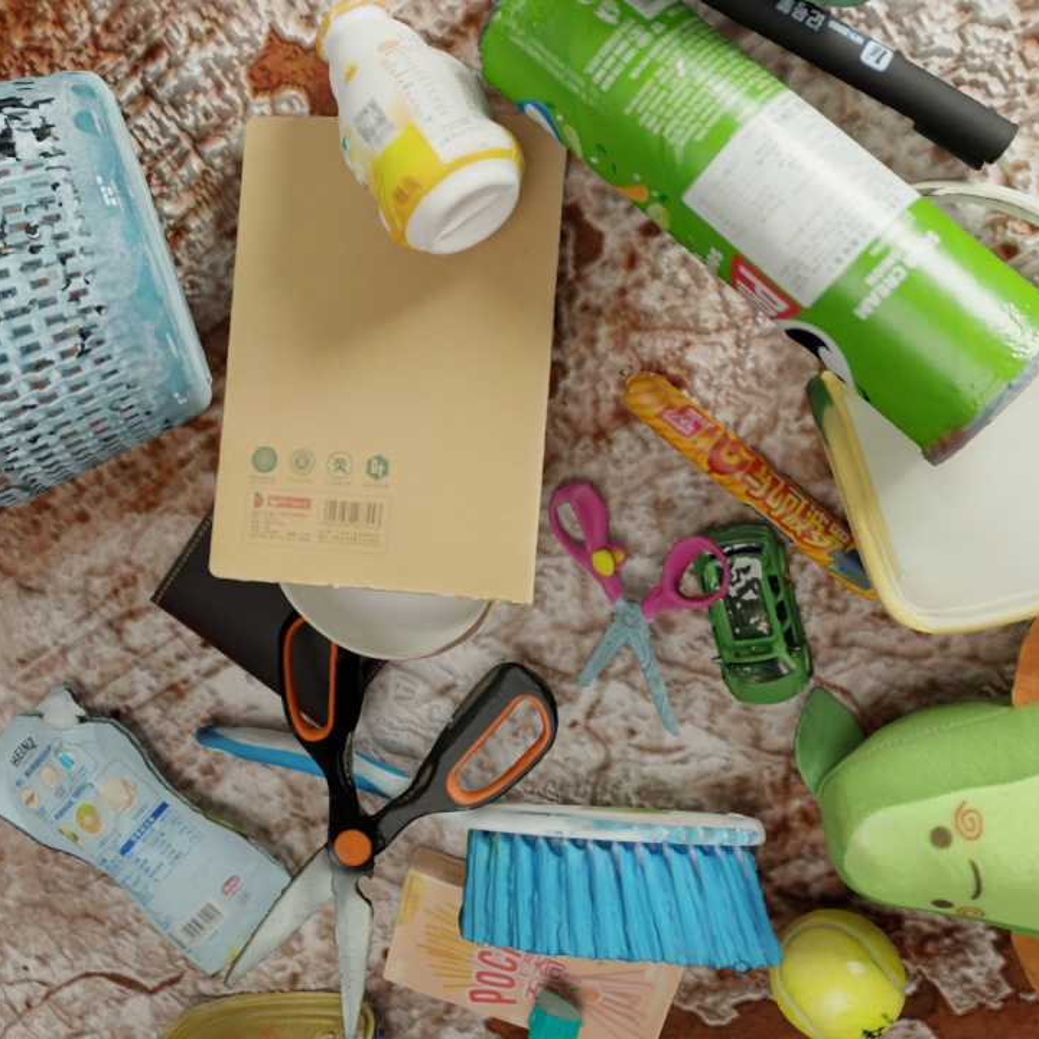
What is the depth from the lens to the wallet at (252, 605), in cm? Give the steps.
Edges: (160, 581), (327, 708)
True size across the view ≈ 11.0 cm
Apparent size = √((327 - 160)² + (708 - 581)²) = 210 px
Focal length ≈ 1320 px
Distance from the camera = focal length · true size / apparent size = 1320 · 11.0 / 210 = 69.1 cm
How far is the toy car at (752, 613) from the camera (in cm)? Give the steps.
Edges: (730, 524), (774, 703)
True size across the view ≈ 8.6 cm
Apparent size = √((774 - 730)² + (703 - 524)²) = 184 px
Distance from the camera = focal length · true size / apparent size = 1320 · 8.6 / 184 = 61.7 cm
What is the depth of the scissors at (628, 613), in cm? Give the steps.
Edges: (548, 504), (726, 589)
True size across the view ≈ 9.3 cm
Apparent size = √((726 - 548)² + (589 - 504)²) = 197 px
Distance from the camera = focal length · true size / apparent size = 1320 · 9.3 / 197 = 62.3 cm
